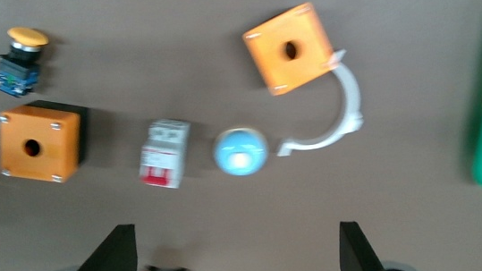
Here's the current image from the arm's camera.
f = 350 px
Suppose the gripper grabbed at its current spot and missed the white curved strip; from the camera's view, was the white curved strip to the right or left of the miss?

right

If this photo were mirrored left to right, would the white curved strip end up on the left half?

yes

